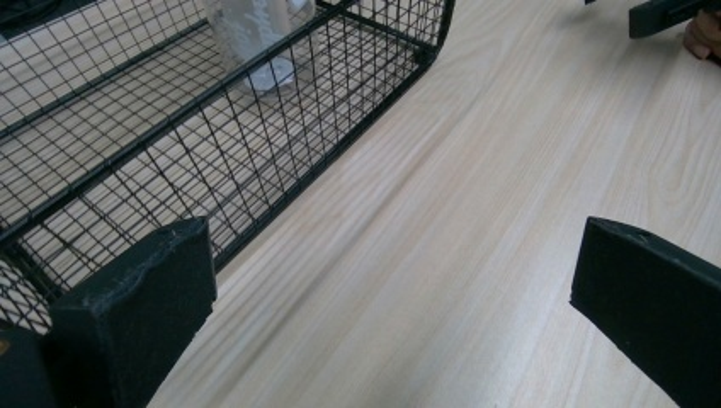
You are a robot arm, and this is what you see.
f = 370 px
Prompt: How much distance separates the camera from the cup near (255, 43)?
Response: 24.0 cm.

Prompt: What's the distance from my viewpoint to pixel (604, 354)?
Response: 19.0 cm.

Prompt: For this image, determine the depth of pixel (101, 194).
Response: 24.4 cm.

Prompt: Pixel (658, 153) is how far from pixel (346, 121)?
Response: 23.0 cm.

